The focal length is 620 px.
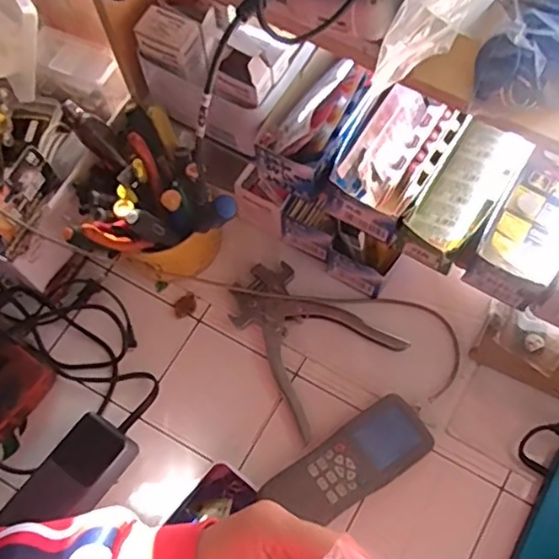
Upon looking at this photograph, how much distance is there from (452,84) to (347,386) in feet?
1.05

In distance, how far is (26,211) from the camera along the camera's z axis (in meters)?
0.60

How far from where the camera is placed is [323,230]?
0.64 meters

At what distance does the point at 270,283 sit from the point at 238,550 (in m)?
0.40

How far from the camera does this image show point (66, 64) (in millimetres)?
626

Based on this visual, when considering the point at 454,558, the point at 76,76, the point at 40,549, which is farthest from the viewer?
the point at 76,76

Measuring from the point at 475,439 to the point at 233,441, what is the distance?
0.24 m

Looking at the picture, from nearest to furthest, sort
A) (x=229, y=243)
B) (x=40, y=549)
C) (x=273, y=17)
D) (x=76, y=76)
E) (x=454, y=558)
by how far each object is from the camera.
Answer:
1. (x=40, y=549)
2. (x=273, y=17)
3. (x=454, y=558)
4. (x=76, y=76)
5. (x=229, y=243)

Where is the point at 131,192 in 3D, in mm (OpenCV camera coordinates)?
(-133, -76, 580)

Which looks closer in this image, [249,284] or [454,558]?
[454,558]

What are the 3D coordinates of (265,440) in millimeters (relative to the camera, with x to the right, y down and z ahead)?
(-14, 162, 608)

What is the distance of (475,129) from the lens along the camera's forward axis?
0.58m

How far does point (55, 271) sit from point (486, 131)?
0.44m

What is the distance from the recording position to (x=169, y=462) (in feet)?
1.98

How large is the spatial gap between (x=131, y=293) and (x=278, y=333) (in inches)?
6.55

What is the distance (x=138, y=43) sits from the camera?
0.56 m

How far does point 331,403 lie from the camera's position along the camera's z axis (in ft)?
2.03

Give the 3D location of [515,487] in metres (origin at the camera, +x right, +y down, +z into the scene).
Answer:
(0.225, 0.199, 0.570)

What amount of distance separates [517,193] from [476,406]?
209 mm

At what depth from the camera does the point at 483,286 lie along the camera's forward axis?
53.5cm

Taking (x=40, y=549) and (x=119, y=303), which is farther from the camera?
(x=119, y=303)

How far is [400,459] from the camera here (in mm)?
559

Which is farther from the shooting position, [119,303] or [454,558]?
[119,303]
